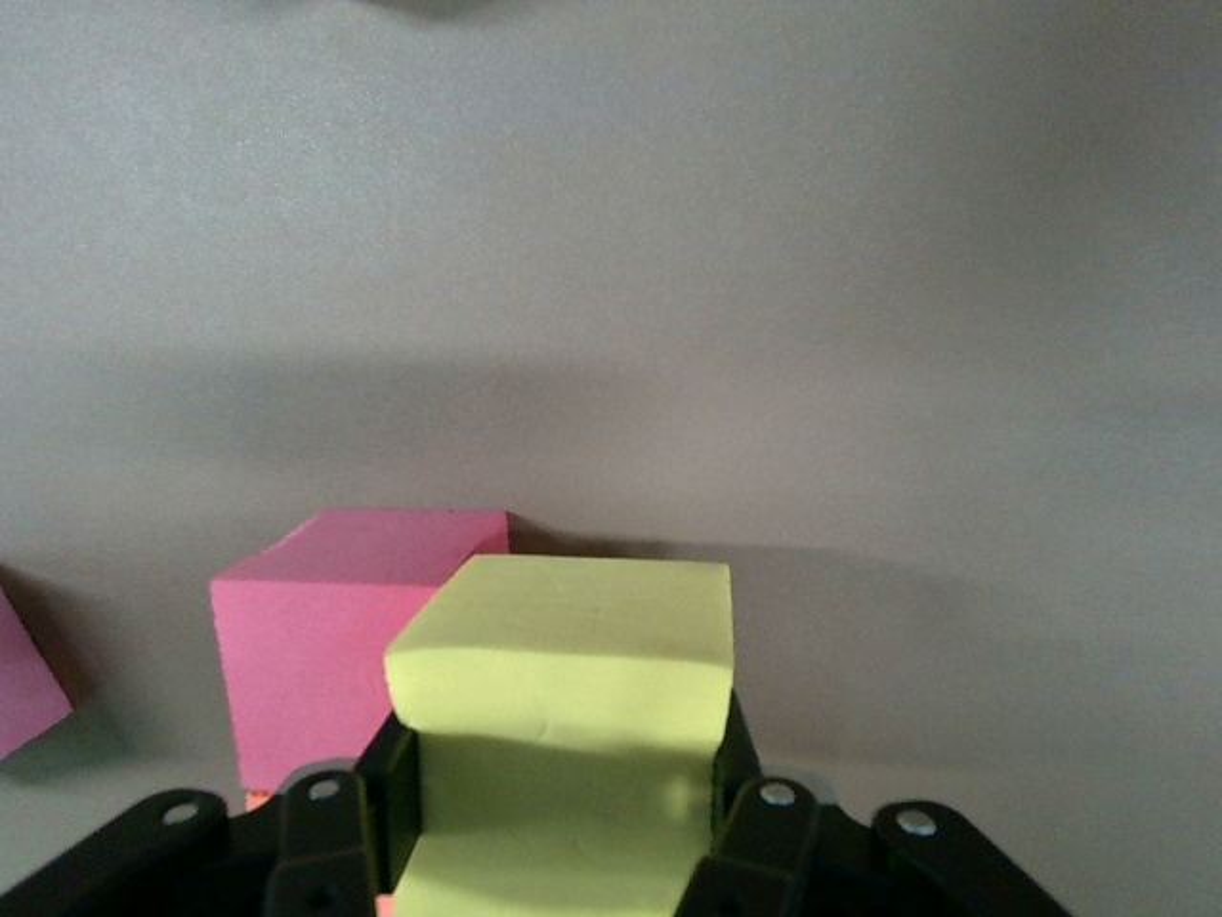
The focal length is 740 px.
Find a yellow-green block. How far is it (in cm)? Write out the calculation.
Position in the image: (562, 682)
Endpoints: (422, 736), (720, 736)
Apparent size = 720 − 422 = 298 px
True size ≈ 5.6 cm
Depth = focal length × true size ÷ apparent size = 740 × 5.6 ÷ 298 = 13.9 cm
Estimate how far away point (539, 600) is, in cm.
15.9
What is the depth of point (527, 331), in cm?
21.5
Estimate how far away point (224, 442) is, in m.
0.232
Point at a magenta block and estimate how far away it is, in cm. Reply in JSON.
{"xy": [308, 612], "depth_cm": 17.7}
